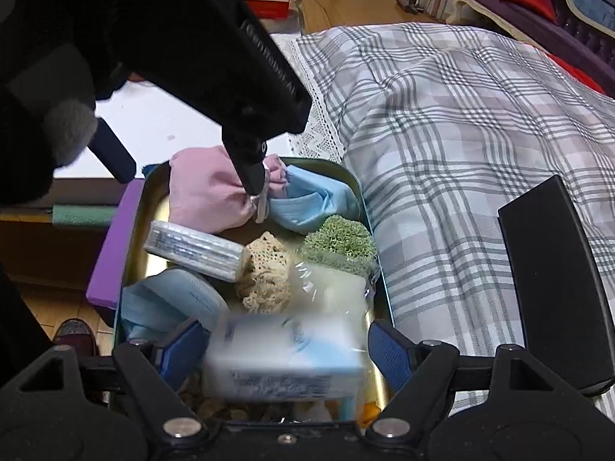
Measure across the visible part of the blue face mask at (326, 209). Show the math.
Real size ~ 6.7 cm
Endpoints: (286, 196), (357, 220)
Size in pixels = sqrt((357 - 286)**2 + (220 - 196)**2) = 75 px
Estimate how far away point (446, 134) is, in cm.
31.5
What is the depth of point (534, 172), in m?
0.309
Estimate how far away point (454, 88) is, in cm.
38.0
